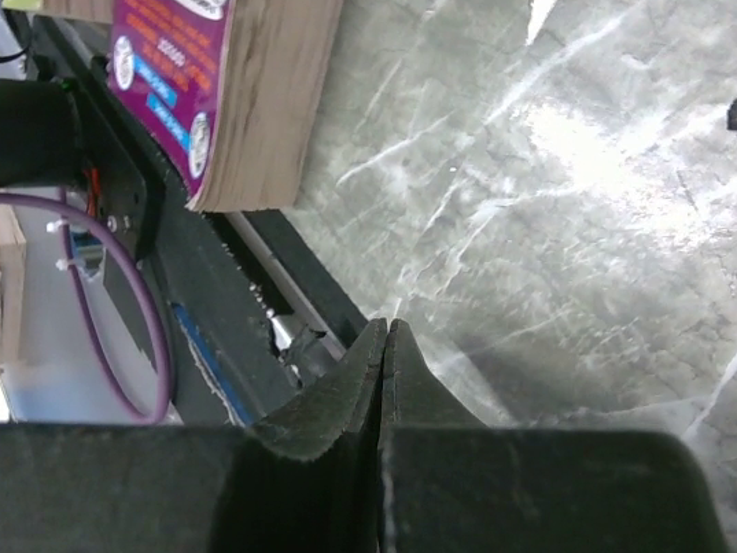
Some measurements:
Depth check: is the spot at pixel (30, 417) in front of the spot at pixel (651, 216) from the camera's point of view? No
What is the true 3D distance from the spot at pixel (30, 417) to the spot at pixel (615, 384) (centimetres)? 69.6
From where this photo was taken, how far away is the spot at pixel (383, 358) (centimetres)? 11.3
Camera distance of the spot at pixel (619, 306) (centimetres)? 12.3
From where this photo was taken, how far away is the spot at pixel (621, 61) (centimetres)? 11.4
